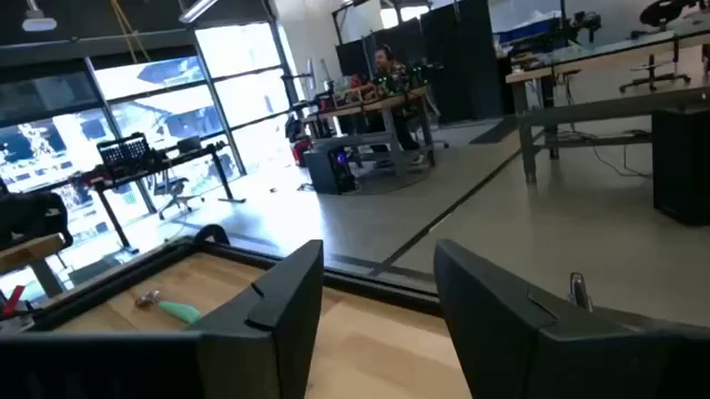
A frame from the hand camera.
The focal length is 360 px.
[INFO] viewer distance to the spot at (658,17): 2212 millimetres
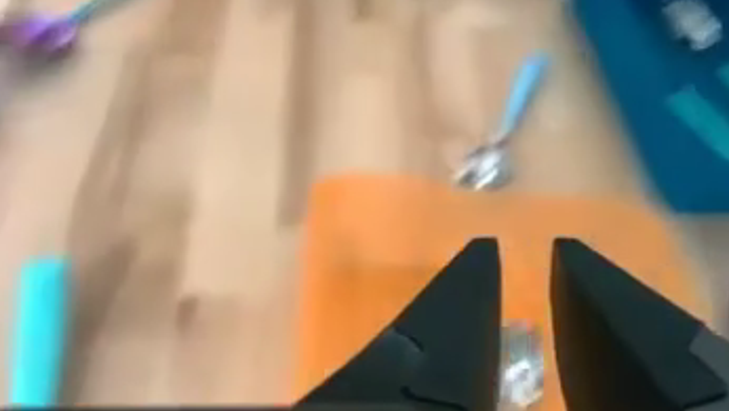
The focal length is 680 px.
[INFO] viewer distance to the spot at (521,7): 548 millimetres
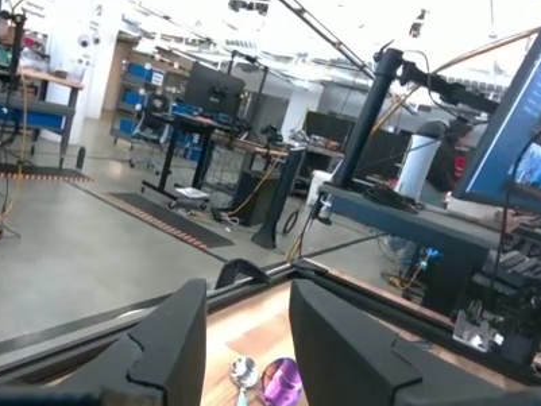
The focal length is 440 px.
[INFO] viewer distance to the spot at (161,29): 6089 millimetres
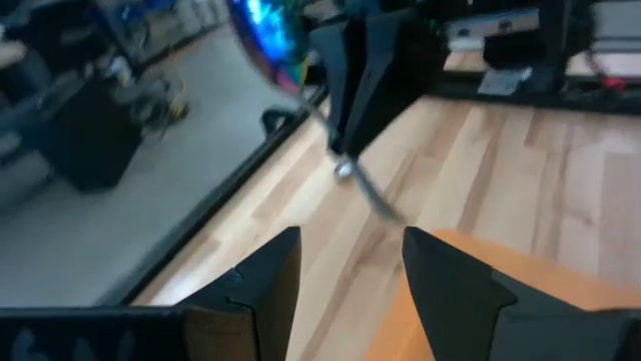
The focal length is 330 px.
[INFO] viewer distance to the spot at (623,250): 313 millimetres
